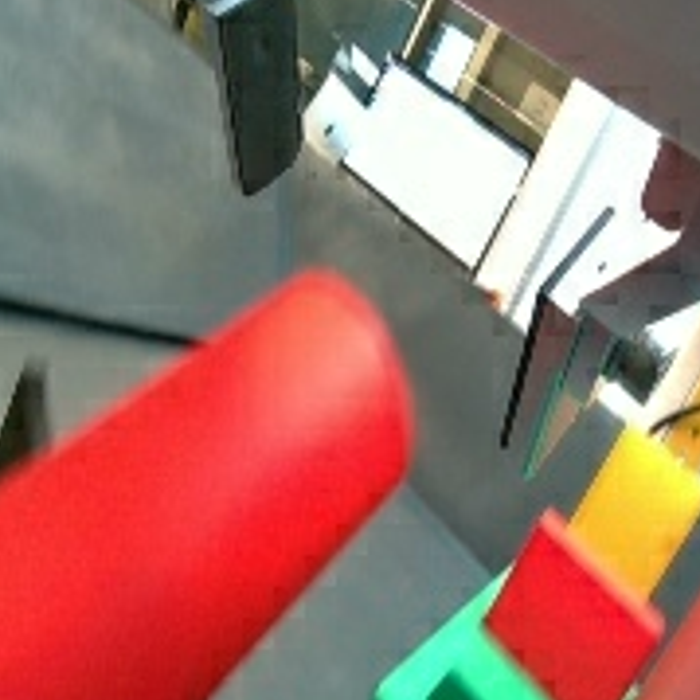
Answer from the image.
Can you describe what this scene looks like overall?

A smooth, rounded red object fills much of the lower left, in front of grey surfaces. At the lower right are bright green, red and yellow pieces, and beyond them is a brightly lit, cluttered background with white panels and what look like shelves. The whole view is tilted.

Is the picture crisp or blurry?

Rather blurry and grainy.

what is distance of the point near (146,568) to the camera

4.1 in

